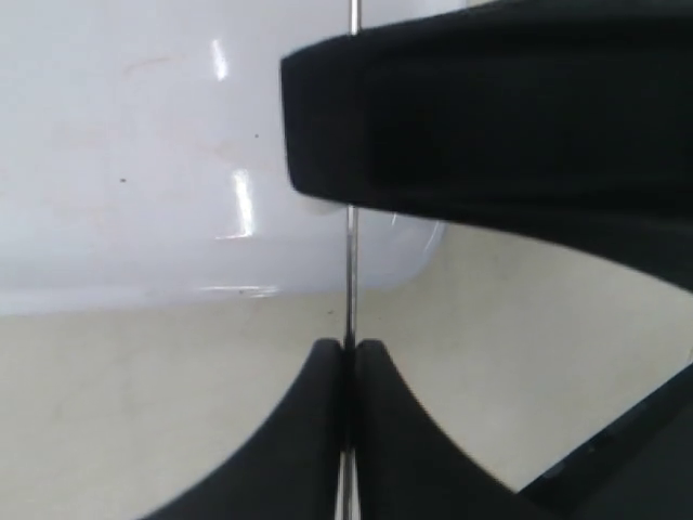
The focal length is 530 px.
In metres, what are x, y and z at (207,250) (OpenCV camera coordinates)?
(-0.046, 0.005, 0.178)

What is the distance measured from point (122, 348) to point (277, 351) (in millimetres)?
54

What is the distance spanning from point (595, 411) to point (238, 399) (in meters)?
0.234

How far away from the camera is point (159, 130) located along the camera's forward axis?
0.166 meters

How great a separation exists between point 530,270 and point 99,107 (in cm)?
21.0

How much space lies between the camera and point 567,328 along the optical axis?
298 millimetres

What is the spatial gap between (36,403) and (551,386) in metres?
0.249

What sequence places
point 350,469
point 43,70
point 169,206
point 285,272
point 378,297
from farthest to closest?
point 378,297
point 285,272
point 169,206
point 43,70
point 350,469

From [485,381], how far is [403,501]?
0.217 m

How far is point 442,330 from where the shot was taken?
0.803ft

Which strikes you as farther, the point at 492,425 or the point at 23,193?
the point at 492,425

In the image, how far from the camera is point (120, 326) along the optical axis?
16.9 cm

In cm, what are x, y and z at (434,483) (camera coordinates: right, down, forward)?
(1.1, 3.1, 6.6)

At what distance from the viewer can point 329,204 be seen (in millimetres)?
203

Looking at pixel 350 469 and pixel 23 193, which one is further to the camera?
pixel 23 193

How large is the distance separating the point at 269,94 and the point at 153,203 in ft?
0.177

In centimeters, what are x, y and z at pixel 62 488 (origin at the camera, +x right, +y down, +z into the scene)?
(-8.6, 7.7, 16.5)

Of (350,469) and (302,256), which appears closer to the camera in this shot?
(350,469)

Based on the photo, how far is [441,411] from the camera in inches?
9.87

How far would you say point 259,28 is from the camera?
0.591 ft

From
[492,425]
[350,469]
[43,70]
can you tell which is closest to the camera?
[350,469]

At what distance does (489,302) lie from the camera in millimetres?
260

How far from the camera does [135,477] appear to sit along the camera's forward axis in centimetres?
17.7
